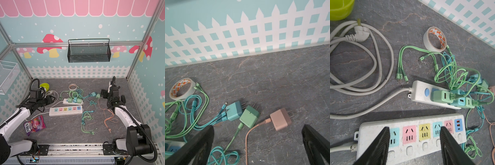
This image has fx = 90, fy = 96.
**Question:** Please estimate how far point column 264, row 61 lies from point column 326, row 43.
[A] 47.7 cm [B] 29.6 cm [C] 11.5 cm [D] 18.4 cm
**Answer:** [B]

**Question:** How far back from the lens is point column 300, row 123?
[A] 24.2 cm [B] 12.3 cm [C] 8.8 cm [D] 17.3 cm
**Answer:** [A]

**Question:** What depth does the camera see point column 326, row 43 at?
[A] 53.5 cm [B] 37.0 cm
**Answer:** [B]

**Question:** From the camera, how far is point column 264, row 61?
[A] 39.7 cm [B] 7.2 cm [C] 22.4 cm [D] 12.7 cm
**Answer:** [A]

**Question:** Compare the depth of point column 327, row 74 and point column 180, row 17; which is closer to the camera?
[A] point column 180, row 17 [B] point column 327, row 74
**Answer:** [B]

